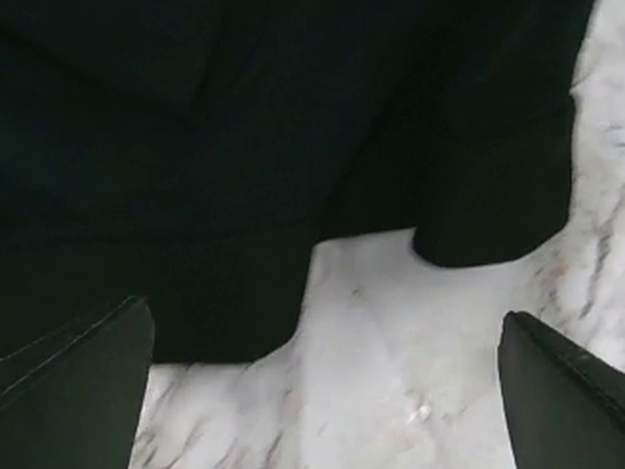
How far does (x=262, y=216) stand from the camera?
21.0 centimetres

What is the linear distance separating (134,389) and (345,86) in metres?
0.115

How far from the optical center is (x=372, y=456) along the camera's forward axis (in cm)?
24.5

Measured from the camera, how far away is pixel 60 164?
0.707ft

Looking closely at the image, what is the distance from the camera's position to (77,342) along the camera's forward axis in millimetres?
116

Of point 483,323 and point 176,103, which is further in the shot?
point 483,323

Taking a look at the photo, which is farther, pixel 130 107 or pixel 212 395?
pixel 212 395

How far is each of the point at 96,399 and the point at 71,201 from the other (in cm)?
10.8

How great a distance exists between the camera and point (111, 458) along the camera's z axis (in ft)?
0.418

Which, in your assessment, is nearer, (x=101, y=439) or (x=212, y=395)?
(x=101, y=439)

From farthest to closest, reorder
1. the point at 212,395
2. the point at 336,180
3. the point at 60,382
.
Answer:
the point at 212,395, the point at 336,180, the point at 60,382

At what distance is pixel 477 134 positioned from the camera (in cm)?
22.0

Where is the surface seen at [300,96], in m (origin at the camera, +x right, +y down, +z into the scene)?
(-0.003, -0.040, 0.217)

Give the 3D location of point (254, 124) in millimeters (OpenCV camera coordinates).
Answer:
(-16, -31, 214)

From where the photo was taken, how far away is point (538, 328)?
12.2 centimetres

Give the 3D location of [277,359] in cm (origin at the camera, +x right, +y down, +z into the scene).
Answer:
(-1.1, 4.0, 24.3)

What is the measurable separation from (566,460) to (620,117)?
177 mm

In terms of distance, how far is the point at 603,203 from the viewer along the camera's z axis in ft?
0.813

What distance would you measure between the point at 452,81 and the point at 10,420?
0.559ft

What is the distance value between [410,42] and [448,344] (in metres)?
0.098

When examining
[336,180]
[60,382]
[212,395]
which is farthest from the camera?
[212,395]

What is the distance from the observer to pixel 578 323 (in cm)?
24.8

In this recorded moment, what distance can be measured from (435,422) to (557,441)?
14.6 cm
